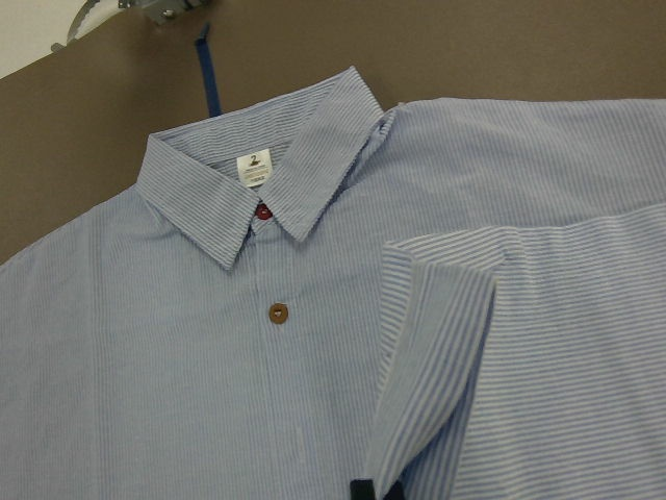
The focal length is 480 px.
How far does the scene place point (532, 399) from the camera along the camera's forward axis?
10.01 inches

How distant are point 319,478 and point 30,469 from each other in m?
0.22

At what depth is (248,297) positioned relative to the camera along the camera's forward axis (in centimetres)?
32.0

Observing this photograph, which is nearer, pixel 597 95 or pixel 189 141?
pixel 597 95

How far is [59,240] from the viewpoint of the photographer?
15.13 inches

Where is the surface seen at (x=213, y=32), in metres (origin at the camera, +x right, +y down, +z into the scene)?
(-0.095, -0.170, 0.378)

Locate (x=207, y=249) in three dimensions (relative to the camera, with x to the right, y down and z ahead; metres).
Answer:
(-0.088, 0.001, 0.335)

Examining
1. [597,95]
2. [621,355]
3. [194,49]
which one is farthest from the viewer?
[194,49]

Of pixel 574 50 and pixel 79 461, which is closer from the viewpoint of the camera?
pixel 574 50

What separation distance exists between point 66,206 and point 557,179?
0.36 m

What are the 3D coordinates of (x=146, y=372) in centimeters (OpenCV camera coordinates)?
(-13.0, 8.6, 33.3)

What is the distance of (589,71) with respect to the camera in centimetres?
28.7

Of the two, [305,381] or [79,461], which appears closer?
[305,381]

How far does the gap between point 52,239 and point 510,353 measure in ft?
1.16

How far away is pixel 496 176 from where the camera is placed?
11.36 inches

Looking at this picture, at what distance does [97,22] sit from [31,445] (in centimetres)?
46.5

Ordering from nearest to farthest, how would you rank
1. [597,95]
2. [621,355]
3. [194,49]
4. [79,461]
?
[621,355] → [597,95] → [79,461] → [194,49]

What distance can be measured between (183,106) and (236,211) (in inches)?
4.15

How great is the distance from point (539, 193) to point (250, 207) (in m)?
0.18

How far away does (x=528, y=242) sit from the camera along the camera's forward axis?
0.27 m

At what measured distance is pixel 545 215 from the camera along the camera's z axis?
0.28 metres

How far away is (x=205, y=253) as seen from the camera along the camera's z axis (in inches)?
13.41

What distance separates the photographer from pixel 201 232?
0.34 metres
